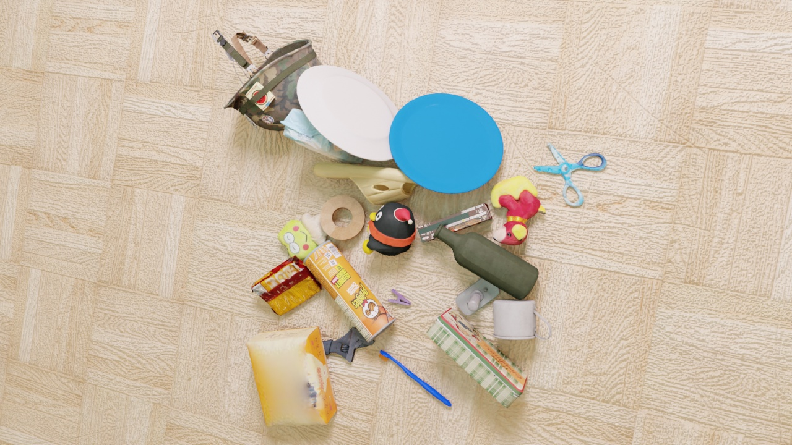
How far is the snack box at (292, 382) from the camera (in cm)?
119.3
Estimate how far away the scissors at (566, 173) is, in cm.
108.6
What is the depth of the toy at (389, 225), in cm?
113.1
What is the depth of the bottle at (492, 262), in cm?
108.1
